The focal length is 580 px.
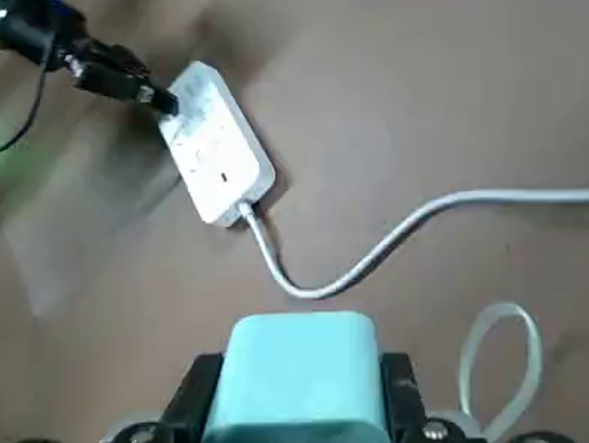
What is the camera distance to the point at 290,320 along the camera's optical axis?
0.156 meters

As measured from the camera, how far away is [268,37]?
0.624 meters

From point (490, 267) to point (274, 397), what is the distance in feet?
1.159

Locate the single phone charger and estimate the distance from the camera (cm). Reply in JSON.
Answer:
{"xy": [298, 388], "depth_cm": 13.2}

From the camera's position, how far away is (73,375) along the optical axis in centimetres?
71.6

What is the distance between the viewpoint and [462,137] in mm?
475

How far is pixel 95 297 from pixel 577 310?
0.544 m

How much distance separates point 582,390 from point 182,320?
395mm

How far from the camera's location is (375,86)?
0.534 m

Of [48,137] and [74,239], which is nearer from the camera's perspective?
[74,239]

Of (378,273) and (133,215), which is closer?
(378,273)

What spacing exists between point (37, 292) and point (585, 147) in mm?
685

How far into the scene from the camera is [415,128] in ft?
1.647

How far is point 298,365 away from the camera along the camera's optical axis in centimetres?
14.0

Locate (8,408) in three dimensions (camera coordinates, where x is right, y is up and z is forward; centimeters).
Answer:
(-36.4, -23.7, 77.9)

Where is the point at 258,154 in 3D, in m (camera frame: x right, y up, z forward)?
(-0.035, 0.068, 0.580)

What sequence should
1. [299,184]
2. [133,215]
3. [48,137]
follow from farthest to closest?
[48,137]
[133,215]
[299,184]

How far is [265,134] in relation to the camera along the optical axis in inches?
23.78
